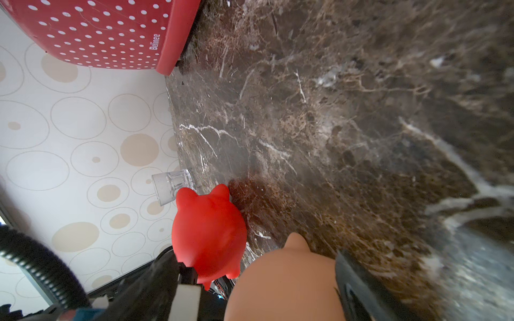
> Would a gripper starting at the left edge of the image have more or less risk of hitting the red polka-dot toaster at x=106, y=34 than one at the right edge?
more
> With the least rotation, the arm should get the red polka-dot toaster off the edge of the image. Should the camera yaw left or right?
right
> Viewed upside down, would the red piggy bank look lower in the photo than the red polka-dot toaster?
no
